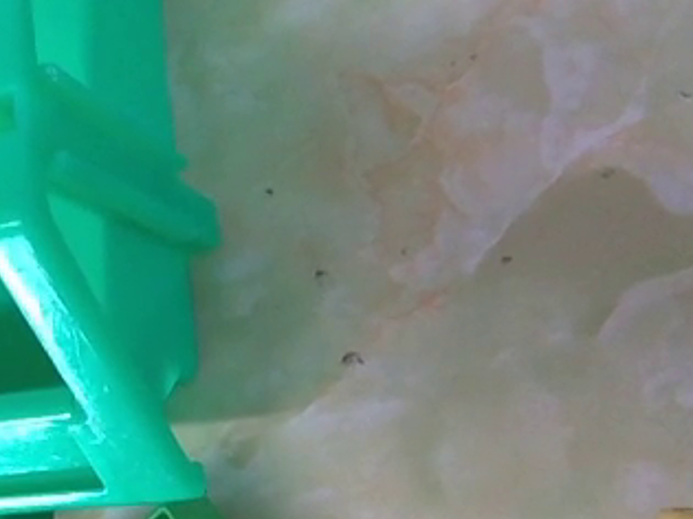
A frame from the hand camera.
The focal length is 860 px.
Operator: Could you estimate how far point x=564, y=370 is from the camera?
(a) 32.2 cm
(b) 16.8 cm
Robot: b
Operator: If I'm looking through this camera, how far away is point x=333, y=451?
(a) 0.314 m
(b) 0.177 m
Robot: b
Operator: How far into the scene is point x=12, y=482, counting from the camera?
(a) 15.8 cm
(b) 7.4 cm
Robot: a
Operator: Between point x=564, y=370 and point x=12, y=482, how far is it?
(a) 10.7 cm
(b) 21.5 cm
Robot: a
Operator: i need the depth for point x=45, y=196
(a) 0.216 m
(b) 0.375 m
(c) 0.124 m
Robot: c
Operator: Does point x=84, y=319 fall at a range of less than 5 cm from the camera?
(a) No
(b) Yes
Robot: a
